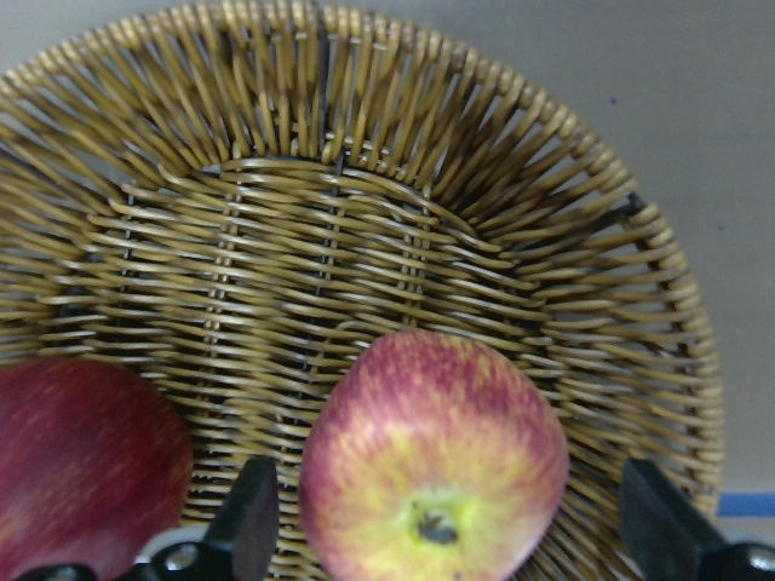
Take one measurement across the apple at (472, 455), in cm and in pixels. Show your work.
Physical size ≈ 6.5 cm
Opposite edges: (303, 455), (567, 455)
Size in the image = 567 − 303 = 264 px
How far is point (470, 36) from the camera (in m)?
0.173
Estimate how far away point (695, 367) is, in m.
0.151
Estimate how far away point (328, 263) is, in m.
0.180
